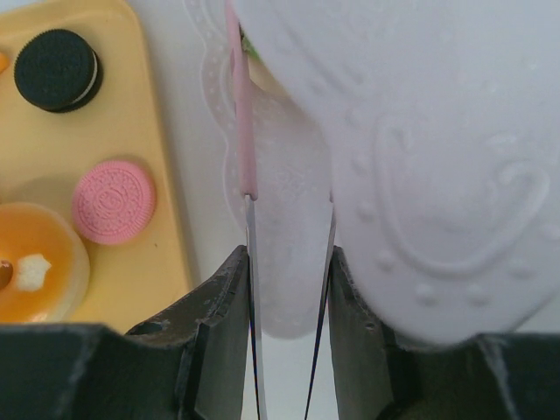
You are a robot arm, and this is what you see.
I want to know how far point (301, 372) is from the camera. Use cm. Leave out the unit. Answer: 18.0
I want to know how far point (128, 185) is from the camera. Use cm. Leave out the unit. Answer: 19.8
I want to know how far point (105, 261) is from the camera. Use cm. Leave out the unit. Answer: 19.9
